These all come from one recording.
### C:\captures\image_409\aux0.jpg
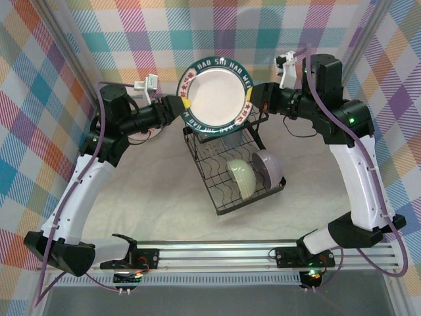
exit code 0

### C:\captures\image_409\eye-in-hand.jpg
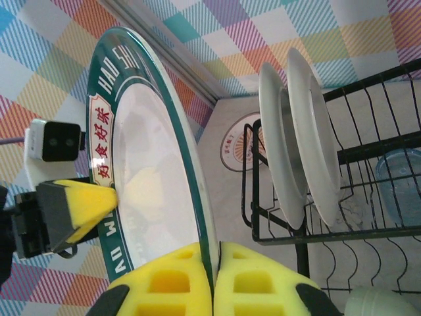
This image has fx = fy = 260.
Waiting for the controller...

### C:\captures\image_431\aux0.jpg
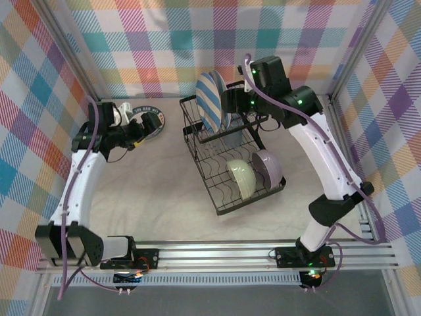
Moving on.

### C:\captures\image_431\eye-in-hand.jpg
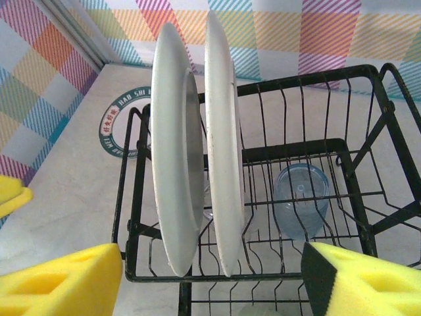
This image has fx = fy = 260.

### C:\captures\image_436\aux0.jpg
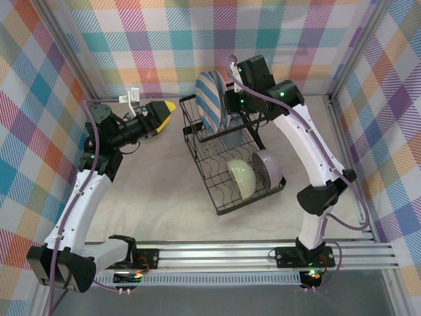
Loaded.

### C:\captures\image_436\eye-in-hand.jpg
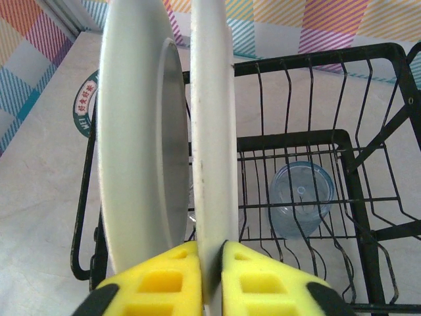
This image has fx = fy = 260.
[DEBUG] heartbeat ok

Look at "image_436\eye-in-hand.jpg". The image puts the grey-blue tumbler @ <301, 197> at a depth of 27.1 centimeters.
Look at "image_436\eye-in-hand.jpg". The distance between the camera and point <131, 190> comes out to 8.9 centimeters.
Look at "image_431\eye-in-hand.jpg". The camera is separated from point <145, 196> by 55.8 centimeters.
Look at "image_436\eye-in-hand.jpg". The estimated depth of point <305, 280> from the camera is 6.4 centimeters.
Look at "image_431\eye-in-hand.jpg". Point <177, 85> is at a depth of 15.6 centimeters.
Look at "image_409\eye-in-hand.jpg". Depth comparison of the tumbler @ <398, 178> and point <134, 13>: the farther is point <134, 13>.
